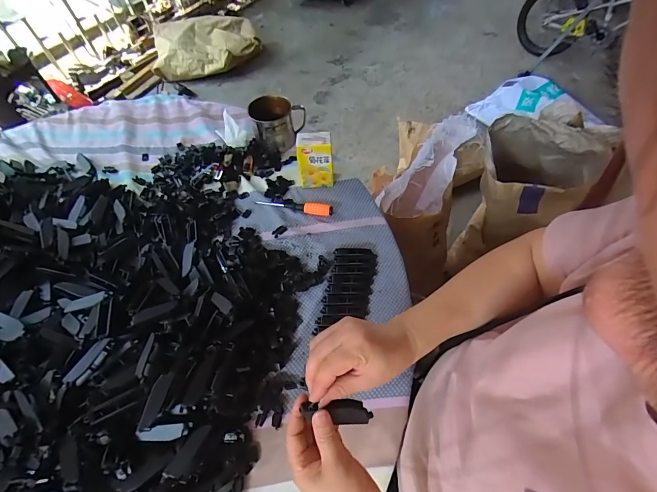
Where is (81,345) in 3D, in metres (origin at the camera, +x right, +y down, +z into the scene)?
(-0.350, 0.141, 0.498)

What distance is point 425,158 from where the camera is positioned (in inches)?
40.50

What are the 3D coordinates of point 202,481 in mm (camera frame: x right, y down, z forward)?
(-162, 303, 451)

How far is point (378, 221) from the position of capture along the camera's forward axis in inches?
26.92

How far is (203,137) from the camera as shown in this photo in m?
0.833

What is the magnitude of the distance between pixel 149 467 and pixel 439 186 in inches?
37.78

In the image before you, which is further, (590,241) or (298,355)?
(298,355)

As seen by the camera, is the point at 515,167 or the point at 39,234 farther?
the point at 515,167

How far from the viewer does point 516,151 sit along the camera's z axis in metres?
1.262

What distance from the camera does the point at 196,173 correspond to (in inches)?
30.00

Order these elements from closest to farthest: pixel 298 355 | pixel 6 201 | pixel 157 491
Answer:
1. pixel 157 491
2. pixel 298 355
3. pixel 6 201

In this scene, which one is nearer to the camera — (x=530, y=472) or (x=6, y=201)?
(x=530, y=472)

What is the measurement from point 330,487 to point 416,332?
166 mm

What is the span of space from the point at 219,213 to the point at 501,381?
57.4cm

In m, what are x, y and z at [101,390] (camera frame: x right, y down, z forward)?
(-0.282, 0.180, 0.437)

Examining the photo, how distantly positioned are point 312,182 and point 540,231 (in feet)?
1.445

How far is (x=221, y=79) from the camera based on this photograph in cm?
243.6

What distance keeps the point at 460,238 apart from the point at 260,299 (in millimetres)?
1134

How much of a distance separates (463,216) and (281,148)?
122.1 cm

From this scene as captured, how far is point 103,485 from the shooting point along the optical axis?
40.7 cm

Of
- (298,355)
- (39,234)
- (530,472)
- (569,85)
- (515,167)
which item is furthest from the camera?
(569,85)

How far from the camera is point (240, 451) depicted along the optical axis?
0.475 metres

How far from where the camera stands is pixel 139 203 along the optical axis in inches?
28.08
